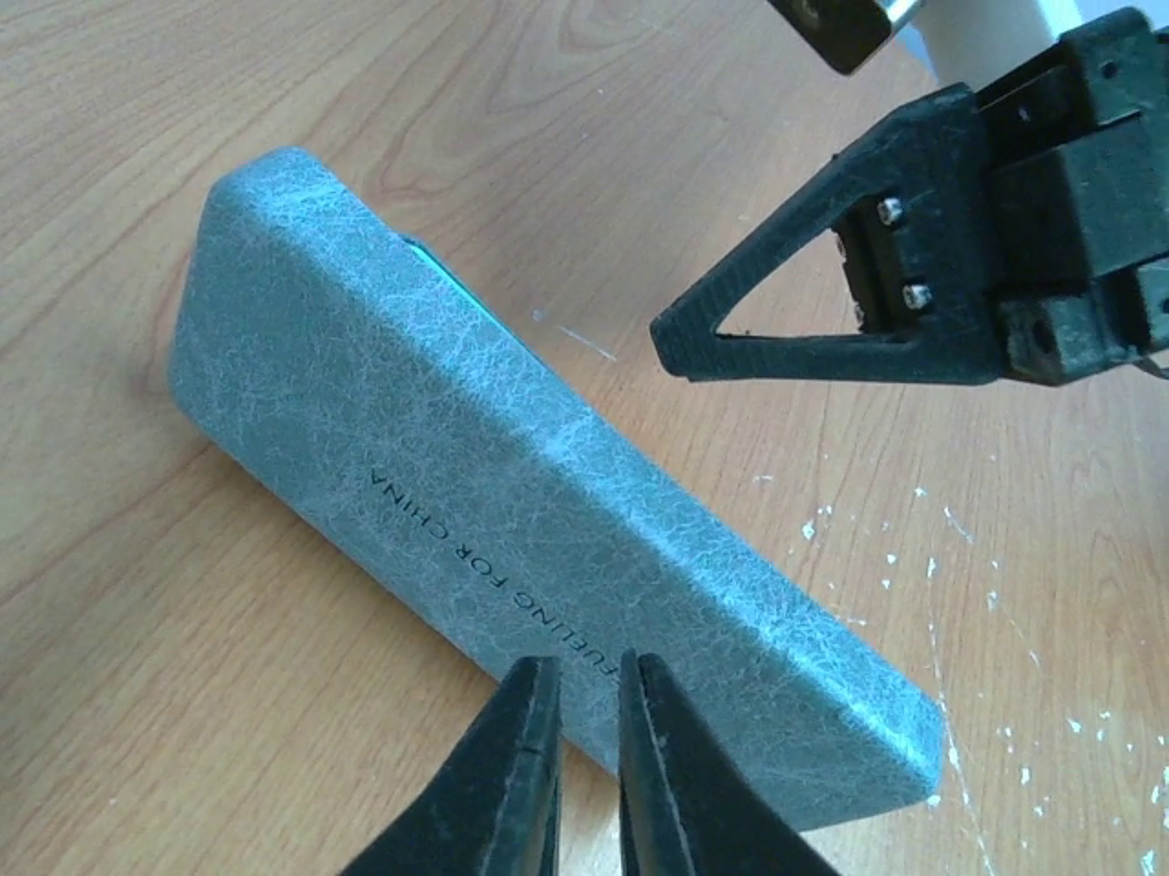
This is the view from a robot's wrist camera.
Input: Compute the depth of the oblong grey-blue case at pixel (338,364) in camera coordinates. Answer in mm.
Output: It's roughly 118 mm from the lens.
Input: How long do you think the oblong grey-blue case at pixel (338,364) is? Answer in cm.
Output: Looks like 15.4 cm.
